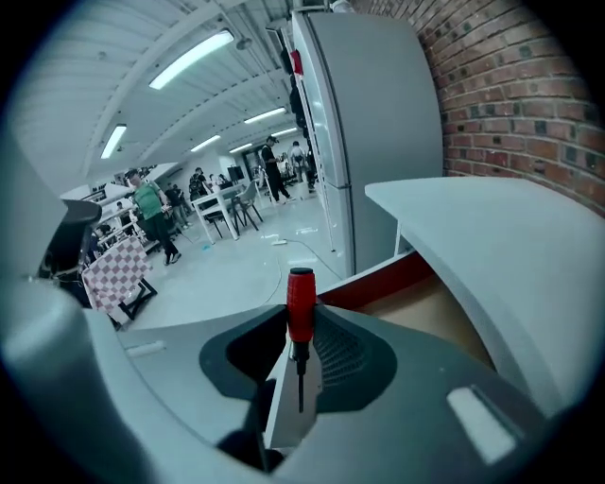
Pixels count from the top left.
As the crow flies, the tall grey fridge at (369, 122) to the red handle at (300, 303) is 0.63 m.
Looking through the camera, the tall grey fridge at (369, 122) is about 0.42 m away.
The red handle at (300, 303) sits 0.11 m from the camera.
